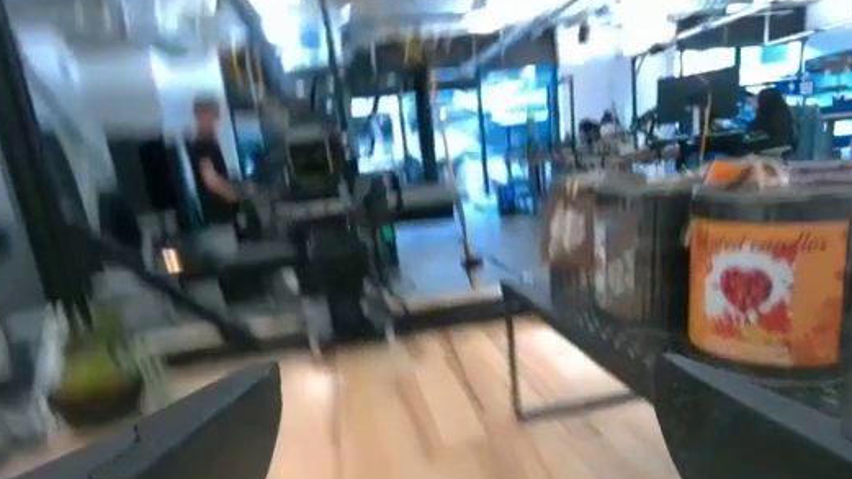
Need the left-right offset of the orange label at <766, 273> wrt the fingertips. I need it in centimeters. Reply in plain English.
It comes to 14.4 centimeters right.
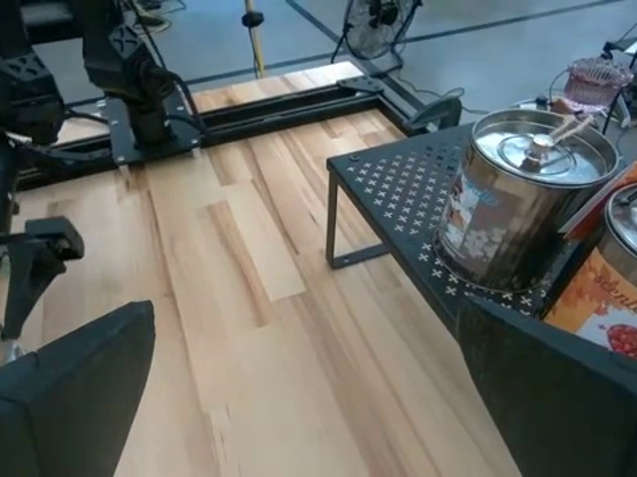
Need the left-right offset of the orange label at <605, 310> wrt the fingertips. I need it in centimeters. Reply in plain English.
It comes to 14.8 centimeters right.
